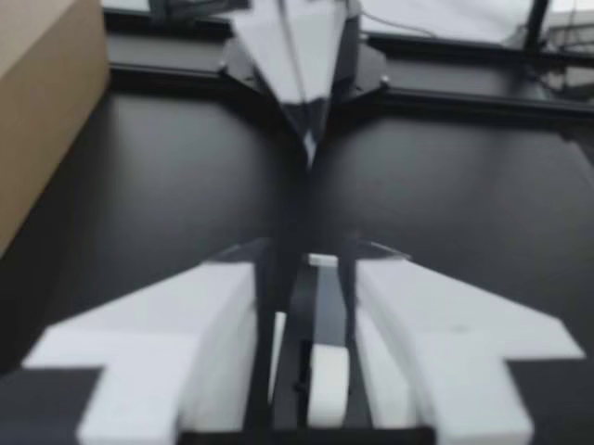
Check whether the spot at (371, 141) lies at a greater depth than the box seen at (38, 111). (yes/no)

yes

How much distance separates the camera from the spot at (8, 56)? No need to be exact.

46 cm

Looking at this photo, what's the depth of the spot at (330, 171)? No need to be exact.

58 cm

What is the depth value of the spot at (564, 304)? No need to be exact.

47 cm

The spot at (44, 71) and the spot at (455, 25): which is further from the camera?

the spot at (455, 25)

